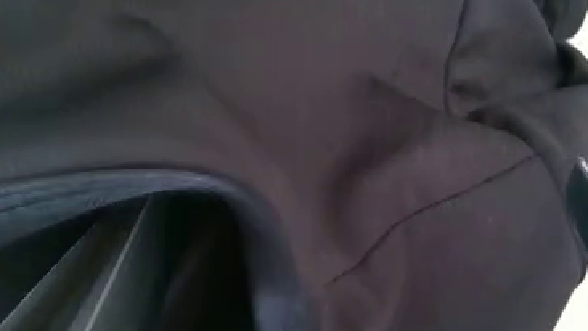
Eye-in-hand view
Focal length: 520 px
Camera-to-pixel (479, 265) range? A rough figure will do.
That's 16 cm.
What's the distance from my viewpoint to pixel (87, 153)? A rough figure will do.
I'd say 9 cm.
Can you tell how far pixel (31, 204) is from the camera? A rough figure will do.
About 9 cm from the camera.
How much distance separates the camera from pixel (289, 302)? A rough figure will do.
Estimated at 10 cm.
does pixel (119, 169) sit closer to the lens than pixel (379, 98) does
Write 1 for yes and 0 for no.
1
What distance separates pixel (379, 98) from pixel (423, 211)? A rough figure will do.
4 cm or so.
